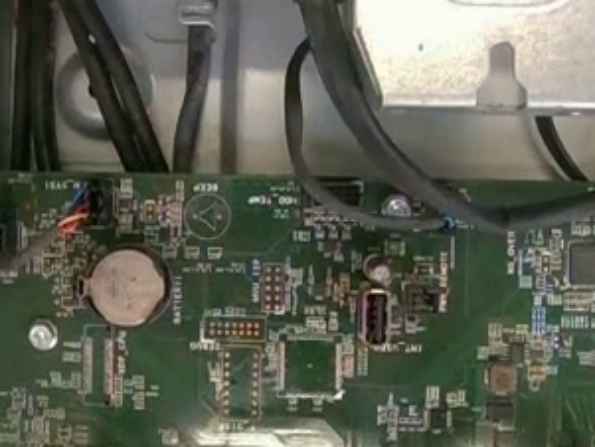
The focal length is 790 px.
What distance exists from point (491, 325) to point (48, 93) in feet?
0.461

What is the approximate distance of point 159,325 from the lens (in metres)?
0.212

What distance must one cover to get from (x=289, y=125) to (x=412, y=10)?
91mm

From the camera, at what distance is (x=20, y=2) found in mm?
222

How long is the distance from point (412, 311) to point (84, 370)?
0.089 metres

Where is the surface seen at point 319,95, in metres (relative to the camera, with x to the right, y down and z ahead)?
(0.006, -0.036, 0.223)

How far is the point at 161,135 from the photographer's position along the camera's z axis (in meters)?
0.226

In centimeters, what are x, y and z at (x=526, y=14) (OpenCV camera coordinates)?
(3.7, -3.4, 12.7)

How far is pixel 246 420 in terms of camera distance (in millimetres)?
212

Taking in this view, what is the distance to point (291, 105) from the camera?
217 mm

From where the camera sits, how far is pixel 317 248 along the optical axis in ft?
0.691

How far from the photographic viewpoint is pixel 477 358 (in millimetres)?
211

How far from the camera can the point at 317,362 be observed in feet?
0.693

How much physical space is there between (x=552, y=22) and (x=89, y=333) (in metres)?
0.144

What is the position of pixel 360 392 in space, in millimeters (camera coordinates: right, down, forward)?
(17, 45, 211)

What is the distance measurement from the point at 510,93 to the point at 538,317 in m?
0.098

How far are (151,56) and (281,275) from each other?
7.5cm

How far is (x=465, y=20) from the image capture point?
0.416 ft
